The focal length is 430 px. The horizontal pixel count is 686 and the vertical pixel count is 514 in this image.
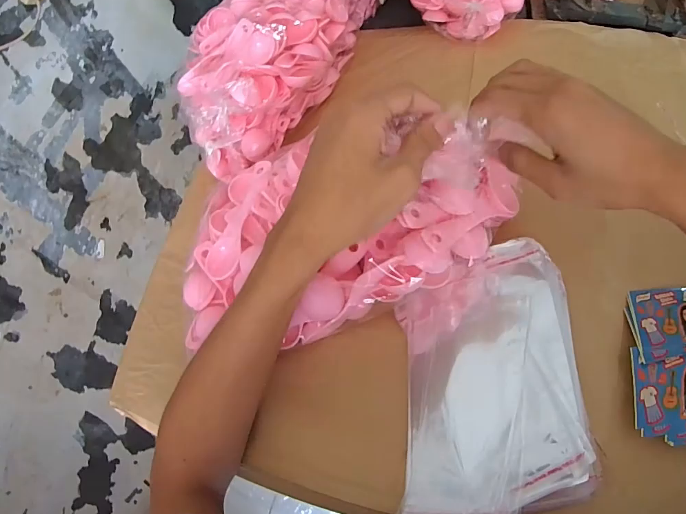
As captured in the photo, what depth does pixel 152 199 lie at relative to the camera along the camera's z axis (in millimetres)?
1030

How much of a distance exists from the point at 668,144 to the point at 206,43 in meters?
0.456

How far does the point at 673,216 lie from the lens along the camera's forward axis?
189mm

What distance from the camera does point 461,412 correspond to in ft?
0.880

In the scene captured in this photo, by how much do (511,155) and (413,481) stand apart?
231 millimetres

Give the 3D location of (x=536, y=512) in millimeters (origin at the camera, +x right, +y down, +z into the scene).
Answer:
(123, 169, 219)

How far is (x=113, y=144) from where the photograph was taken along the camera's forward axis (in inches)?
35.31

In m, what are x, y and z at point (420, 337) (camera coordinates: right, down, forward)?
(0.060, 0.062, 0.320)

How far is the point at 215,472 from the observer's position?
0.288 meters

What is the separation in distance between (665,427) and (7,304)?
3.440ft

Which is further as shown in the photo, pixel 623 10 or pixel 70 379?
pixel 70 379

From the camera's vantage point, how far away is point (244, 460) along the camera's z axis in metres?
0.321

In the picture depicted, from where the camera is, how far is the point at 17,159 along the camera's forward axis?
0.680m

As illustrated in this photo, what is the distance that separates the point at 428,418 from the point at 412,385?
2.9 cm

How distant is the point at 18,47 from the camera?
0.611 m

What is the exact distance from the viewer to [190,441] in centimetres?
27.7

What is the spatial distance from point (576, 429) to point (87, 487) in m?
1.181

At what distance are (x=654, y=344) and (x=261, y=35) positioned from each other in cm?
43.9

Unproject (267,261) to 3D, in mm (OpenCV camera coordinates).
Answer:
(-45, 3, 255)
